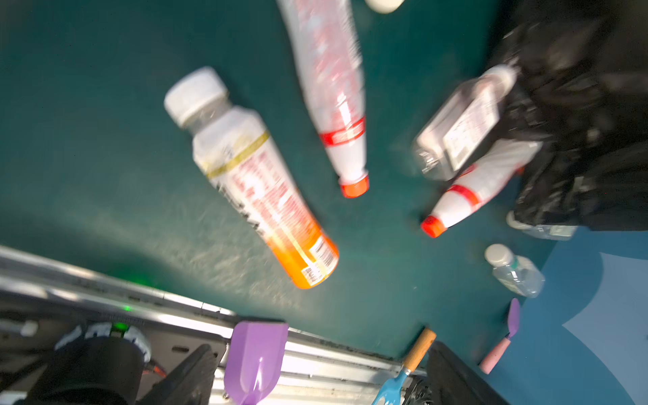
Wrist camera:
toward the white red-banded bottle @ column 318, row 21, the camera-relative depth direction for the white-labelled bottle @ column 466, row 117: closer
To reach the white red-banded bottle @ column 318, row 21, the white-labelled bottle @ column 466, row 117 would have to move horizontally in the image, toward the left.
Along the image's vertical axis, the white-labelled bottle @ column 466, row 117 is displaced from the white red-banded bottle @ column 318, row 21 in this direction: down.
